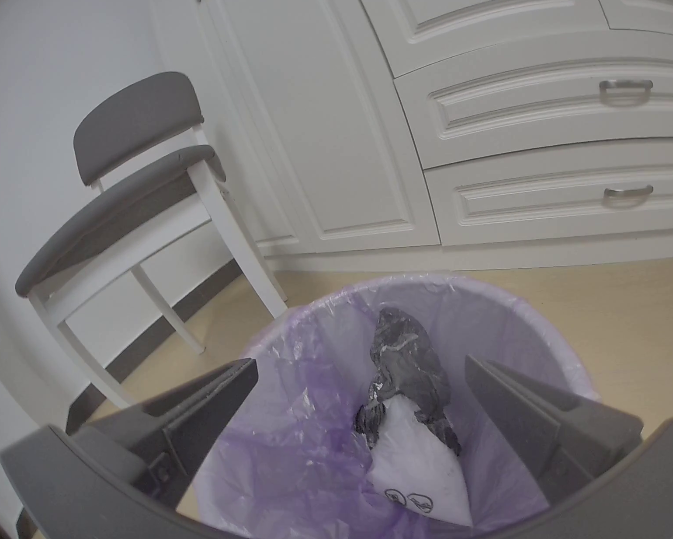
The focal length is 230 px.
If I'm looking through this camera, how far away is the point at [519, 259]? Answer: approx. 15.7 in
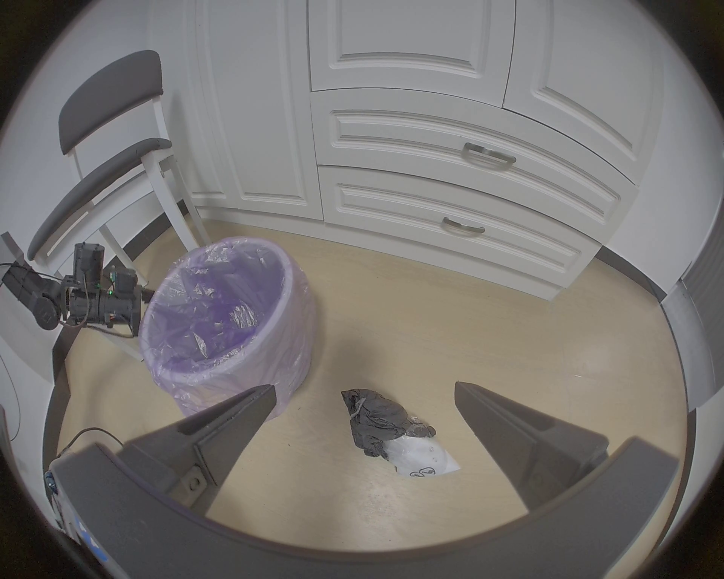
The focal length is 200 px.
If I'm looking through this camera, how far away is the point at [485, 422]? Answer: approx. 2.5 in
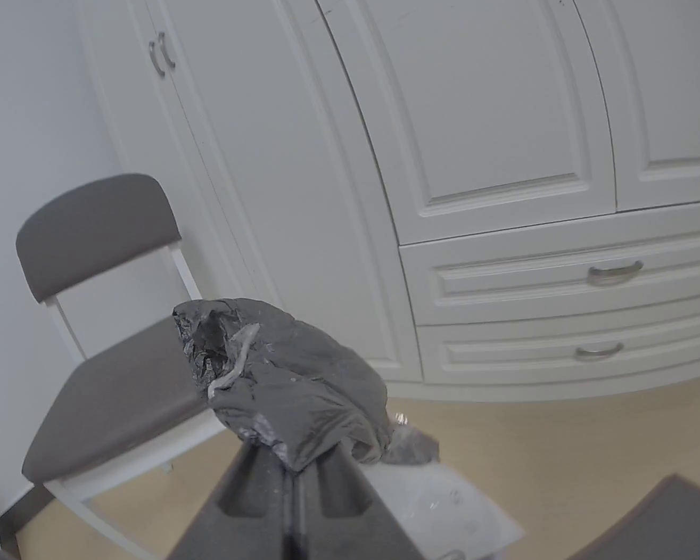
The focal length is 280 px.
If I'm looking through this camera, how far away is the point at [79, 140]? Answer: approx. 25.9 in
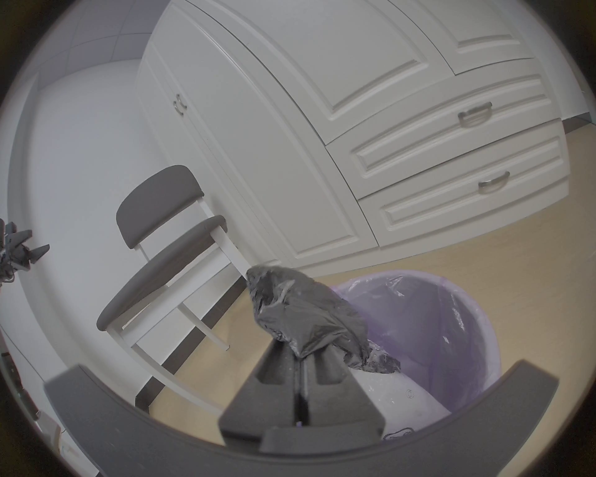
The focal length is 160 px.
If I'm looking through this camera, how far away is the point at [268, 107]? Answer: approx. 15.9 in
